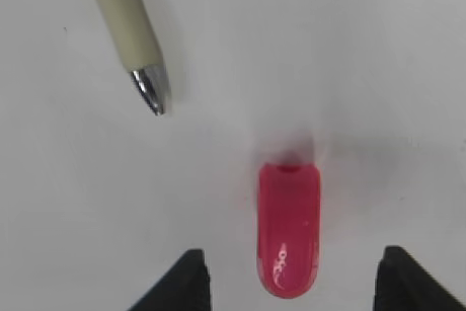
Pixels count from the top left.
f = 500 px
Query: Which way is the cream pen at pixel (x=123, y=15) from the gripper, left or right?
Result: left
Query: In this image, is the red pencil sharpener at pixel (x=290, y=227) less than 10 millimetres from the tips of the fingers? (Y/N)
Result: N
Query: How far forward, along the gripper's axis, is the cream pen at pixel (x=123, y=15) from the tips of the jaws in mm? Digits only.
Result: 57
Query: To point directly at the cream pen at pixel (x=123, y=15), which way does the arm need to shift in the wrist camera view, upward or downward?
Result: up
